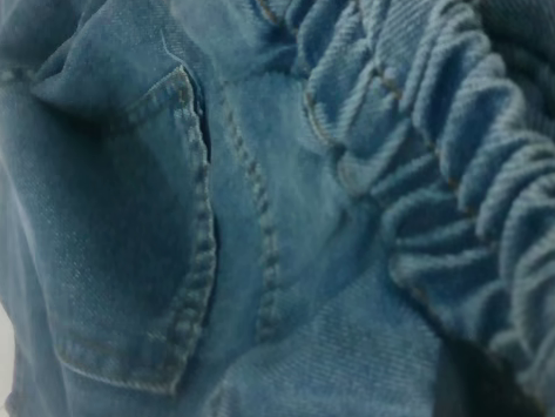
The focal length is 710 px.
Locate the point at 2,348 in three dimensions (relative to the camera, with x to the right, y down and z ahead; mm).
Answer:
(-216, 110, 561)

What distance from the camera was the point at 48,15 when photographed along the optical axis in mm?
283

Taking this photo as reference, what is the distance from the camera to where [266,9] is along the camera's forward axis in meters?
0.16

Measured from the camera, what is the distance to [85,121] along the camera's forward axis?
26.9 centimetres

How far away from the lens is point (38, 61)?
0.923 ft

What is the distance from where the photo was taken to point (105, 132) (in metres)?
0.27

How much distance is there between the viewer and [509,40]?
15.1cm

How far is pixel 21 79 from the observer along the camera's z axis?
0.903 ft

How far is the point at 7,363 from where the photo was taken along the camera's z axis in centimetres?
55.1

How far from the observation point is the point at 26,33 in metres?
0.28
